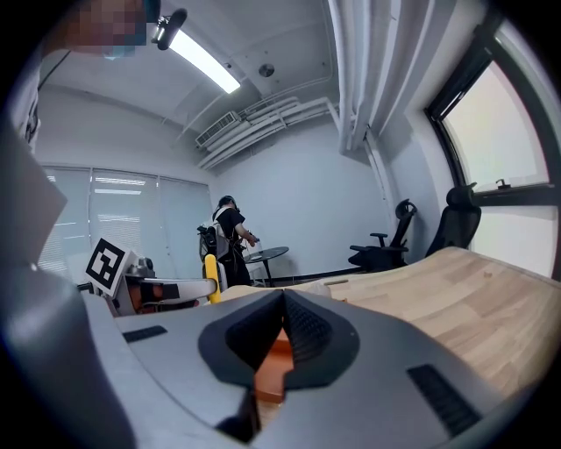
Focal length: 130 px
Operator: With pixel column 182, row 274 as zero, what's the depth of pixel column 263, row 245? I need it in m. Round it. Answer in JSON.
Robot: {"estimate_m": 0.7}
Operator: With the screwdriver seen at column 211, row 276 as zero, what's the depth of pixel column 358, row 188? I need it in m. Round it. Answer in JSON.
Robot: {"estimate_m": 1.6}
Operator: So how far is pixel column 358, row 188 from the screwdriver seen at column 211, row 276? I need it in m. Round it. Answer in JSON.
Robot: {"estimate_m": 2.2}
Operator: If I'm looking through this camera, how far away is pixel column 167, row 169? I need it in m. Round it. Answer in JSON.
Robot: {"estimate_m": 1.8}
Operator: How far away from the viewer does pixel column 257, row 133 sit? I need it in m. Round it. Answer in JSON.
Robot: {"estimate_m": 2.0}
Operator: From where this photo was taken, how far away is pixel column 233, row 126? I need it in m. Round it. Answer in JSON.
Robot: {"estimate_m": 1.9}
